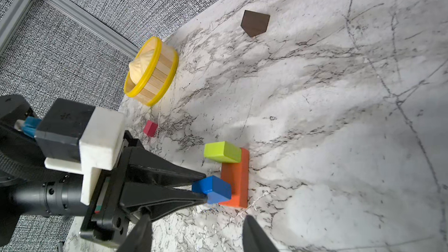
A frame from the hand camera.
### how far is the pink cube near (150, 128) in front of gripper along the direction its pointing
0.308 m.

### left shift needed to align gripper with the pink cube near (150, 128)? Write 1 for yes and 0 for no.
1

